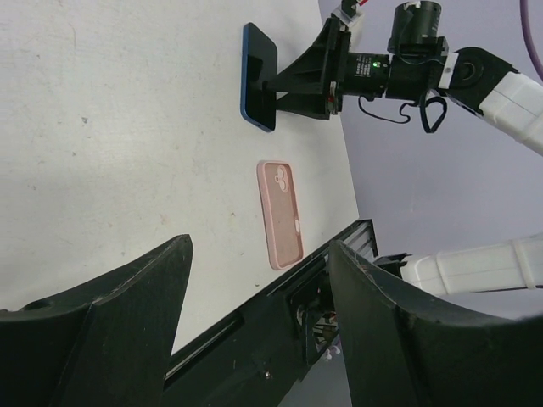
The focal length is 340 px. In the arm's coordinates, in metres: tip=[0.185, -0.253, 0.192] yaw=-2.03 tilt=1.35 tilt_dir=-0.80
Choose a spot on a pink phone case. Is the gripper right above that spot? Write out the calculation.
Pink phone case: pixel (280, 207)
Going straight down, the gripper lands at: (67, 265)
Offset right in the image ≈ 0.271 m
Offset up in the image ≈ 0.109 m
Image right, in the arm's axes = (cos(yaw), sin(yaw)) = (cos(-2.03), sin(-2.03)) = (-0.443, -0.896)
Image up, in the arm's axes = (-sin(yaw), cos(yaw)) = (0.896, -0.443)
Move = offset right · image right + offset up · image up = 0.271 · (-0.443, -0.896) + 0.109 · (0.896, -0.443) = (-0.022, -0.291) m
Target = tip + move = (0.185, -0.253) + (-0.022, -0.291) = (0.163, -0.544) m
Length of the move = √((-0.022)² + (-0.291)²) = 0.292 m
Lined up (within 0.02 m)? 0.292 ≥ 0.02, so no
